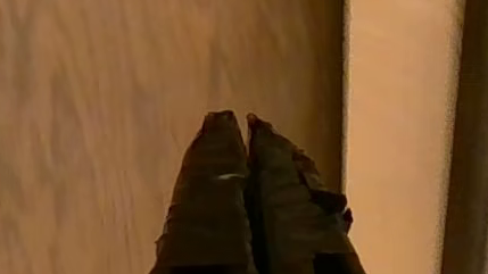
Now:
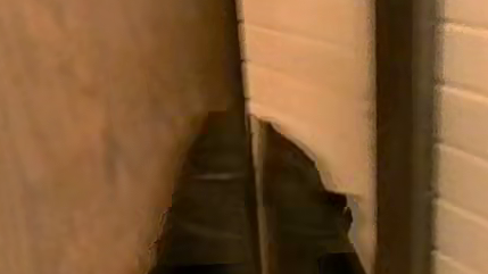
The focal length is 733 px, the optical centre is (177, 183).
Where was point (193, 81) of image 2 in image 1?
[298, 1]
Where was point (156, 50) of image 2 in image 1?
out of view
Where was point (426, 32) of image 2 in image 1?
out of view
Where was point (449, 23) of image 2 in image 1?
out of view
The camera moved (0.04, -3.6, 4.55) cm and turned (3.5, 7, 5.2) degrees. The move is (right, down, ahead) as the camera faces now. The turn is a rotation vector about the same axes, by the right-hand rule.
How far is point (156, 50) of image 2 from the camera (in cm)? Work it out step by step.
Match in image 1: out of view, so can't triangulate
Depth ≈ 50.6 cm
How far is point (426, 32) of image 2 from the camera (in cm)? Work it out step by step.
Match in image 1: out of view, so can't triangulate
Depth ≈ 24.1 cm
